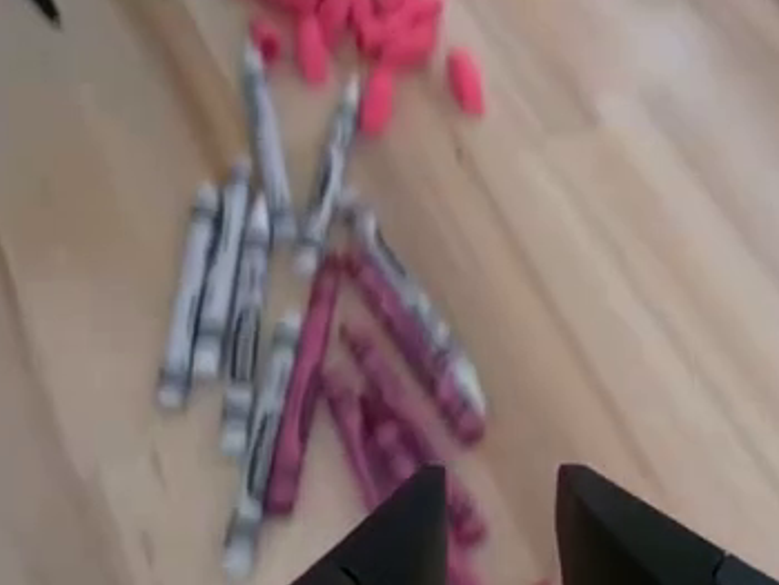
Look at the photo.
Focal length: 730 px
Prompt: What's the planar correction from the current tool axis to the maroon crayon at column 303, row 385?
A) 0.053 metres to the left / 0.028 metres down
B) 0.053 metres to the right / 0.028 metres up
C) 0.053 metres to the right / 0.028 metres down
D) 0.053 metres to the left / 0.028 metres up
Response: A

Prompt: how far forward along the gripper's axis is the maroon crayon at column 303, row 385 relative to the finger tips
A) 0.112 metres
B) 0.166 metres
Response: A

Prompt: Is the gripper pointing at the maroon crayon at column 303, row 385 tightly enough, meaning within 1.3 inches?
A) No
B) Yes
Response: A

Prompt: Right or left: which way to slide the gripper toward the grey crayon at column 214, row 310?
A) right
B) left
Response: B

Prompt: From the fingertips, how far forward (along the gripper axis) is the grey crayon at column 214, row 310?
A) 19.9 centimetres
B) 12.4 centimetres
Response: B

